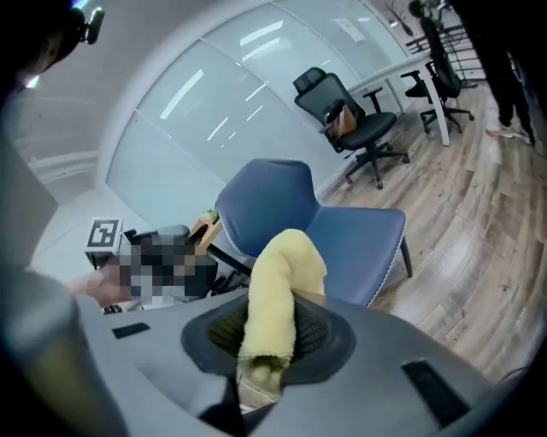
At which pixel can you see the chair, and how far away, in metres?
(342, 231), 0.447 metres

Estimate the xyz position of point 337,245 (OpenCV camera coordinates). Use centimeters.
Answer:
(22.6, 8.0, 42.7)

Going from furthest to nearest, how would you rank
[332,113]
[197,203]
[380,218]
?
[197,203], [332,113], [380,218]

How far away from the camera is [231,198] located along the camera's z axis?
49.8 centimetres

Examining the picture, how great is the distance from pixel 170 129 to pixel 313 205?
1.573 metres

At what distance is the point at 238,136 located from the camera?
3.653ft

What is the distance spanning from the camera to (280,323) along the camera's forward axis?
0.226ft

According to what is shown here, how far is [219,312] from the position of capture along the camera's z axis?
6.1cm

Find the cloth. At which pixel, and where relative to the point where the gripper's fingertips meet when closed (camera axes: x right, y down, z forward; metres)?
(278, 303), offset (0.010, 0.000, -0.030)

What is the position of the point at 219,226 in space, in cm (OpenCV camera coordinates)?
(-23.0, 1.7, 52.4)

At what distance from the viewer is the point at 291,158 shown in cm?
128.3

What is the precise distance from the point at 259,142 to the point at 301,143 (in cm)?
44.0

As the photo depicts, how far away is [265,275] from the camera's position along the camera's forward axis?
3.50 inches

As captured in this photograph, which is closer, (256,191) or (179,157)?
(256,191)

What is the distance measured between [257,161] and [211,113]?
1.055 m

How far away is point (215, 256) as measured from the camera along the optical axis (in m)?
1.022

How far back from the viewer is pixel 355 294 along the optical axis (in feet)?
0.908

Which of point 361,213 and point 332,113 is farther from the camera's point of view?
point 332,113

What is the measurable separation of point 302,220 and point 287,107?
4.111 ft
